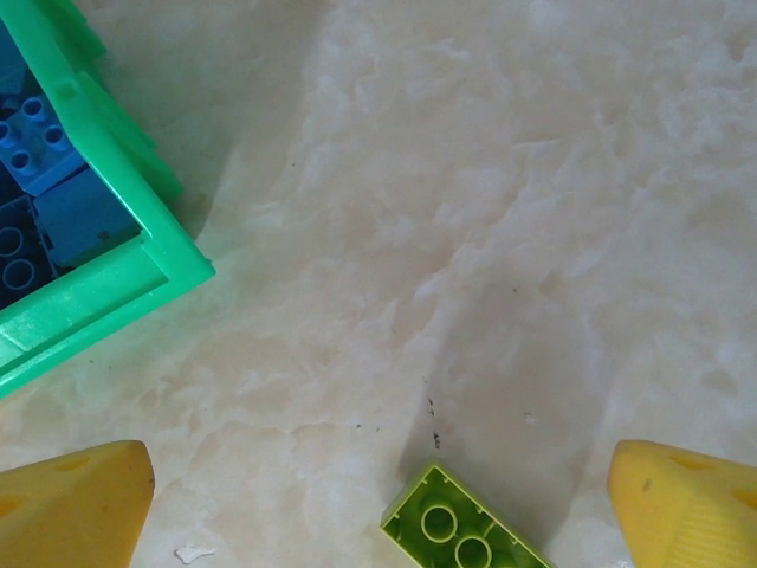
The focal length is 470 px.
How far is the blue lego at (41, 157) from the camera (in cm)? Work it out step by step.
True span ≈ 3.2 cm
Opposite edges: (14, 114), (57, 183)
Span in pixels = √((57 - 14)² + (183 - 114)²) = 81 px
Depth = focal length · true span / span in pixels = 470 · 3.2 / 81 = 18.6 cm
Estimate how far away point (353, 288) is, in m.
0.210
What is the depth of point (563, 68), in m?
0.224
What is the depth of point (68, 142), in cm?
18.2
